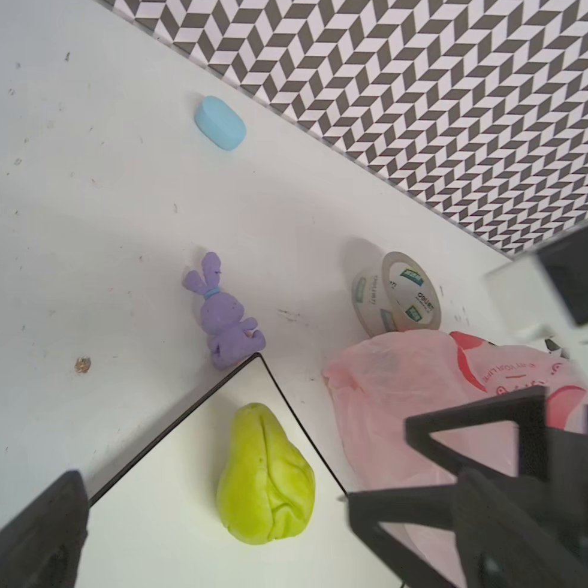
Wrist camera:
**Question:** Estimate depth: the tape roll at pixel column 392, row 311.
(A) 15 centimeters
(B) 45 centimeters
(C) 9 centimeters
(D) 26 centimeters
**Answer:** B

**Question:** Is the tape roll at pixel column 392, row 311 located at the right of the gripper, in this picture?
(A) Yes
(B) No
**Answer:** A

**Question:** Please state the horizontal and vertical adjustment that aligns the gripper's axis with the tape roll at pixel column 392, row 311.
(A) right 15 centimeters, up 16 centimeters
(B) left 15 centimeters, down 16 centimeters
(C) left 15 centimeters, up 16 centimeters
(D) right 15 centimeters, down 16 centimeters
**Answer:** D

